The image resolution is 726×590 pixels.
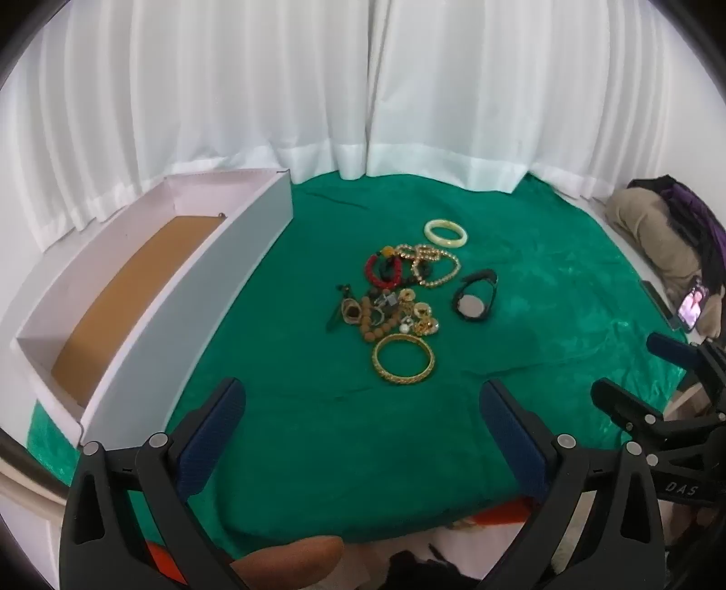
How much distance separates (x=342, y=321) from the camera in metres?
0.346

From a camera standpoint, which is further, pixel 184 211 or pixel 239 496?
pixel 184 211

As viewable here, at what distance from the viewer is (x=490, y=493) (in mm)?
205

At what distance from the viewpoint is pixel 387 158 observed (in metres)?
0.640

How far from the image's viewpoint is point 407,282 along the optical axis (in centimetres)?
38.9

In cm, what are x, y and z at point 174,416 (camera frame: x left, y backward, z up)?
(20.3, -24.2, -12.5)

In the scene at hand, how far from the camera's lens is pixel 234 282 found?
14.00 inches

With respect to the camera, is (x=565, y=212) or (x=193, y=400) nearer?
(x=193, y=400)

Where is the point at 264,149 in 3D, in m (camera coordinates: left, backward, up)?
(0.241, -0.609, 0.387)

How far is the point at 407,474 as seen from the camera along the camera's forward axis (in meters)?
0.221

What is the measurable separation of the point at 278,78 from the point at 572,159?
0.955 metres

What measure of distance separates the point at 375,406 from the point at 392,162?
60.3cm

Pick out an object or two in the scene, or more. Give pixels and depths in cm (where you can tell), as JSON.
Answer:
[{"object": "pale jade bangle", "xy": [446, 233]}, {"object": "green cloth", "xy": [318, 431], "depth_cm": 24.8}, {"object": "gold bangle", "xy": [403, 360]}, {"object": "long white open box", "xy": [150, 295]}, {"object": "black watch", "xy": [474, 302], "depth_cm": 36.3}, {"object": "red bead bracelet", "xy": [384, 268]}]

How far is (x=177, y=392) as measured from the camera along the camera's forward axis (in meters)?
0.257

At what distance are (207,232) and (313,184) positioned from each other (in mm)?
279

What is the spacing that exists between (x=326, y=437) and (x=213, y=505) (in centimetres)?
13.4

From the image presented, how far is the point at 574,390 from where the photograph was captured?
0.277 meters

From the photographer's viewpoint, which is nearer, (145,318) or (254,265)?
(145,318)
